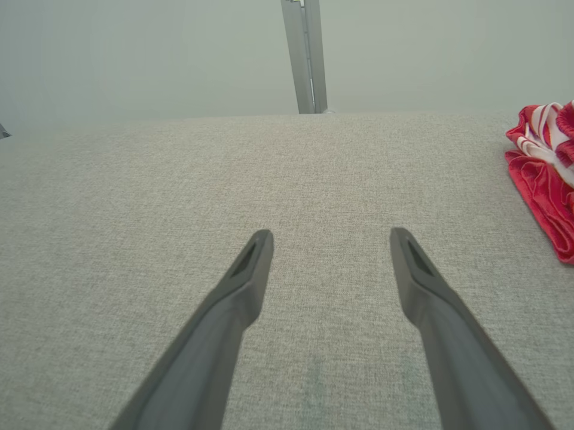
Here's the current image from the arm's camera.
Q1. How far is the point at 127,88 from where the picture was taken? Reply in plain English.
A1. The estimated depth of the point at 127,88 from the camera is 742 mm.

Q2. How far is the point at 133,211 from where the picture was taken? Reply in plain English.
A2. The estimated depth of the point at 133,211 from the camera is 264 mm.

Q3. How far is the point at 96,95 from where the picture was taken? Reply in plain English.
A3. The estimated depth of the point at 96,95 from the camera is 775 mm.

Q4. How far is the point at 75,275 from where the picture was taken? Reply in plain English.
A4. The estimated depth of the point at 75,275 from the camera is 222 mm.

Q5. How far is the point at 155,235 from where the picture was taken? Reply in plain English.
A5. The estimated depth of the point at 155,235 from the camera is 235 mm.

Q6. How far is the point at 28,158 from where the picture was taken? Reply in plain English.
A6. The estimated depth of the point at 28,158 from the camera is 403 mm.

